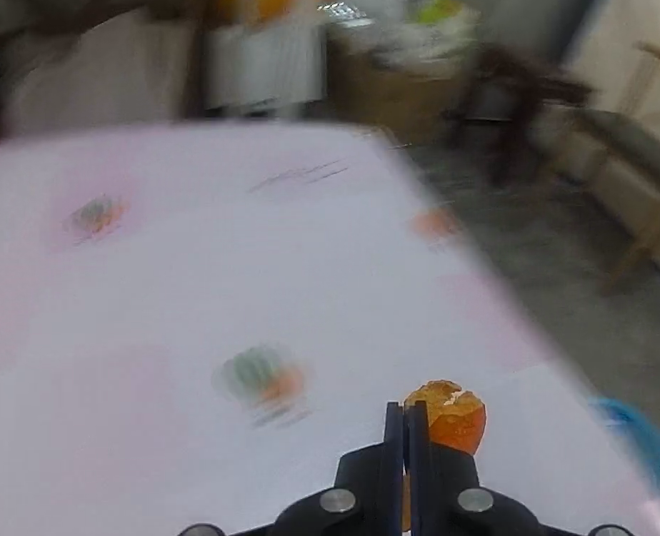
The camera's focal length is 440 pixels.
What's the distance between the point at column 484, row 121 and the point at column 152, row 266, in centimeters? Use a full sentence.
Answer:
Measured point to point, the point at column 484, row 121 and the point at column 152, row 266 are 179.2 cm apart.
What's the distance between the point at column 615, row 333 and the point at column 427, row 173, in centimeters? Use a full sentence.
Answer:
Measured point to point, the point at column 615, row 333 and the point at column 427, row 173 are 78.5 cm apart.
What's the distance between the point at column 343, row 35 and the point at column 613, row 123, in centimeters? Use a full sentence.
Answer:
Measured point to point, the point at column 343, row 35 and the point at column 613, row 123 are 97.2 cm apart.
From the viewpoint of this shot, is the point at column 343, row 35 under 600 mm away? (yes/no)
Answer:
no
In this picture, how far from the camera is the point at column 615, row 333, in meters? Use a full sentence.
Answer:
The point at column 615, row 333 lies at roughly 1.006 m from the camera.
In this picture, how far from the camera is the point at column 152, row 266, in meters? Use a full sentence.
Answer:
From where the picture was taken, the point at column 152, row 266 is about 0.300 m away.
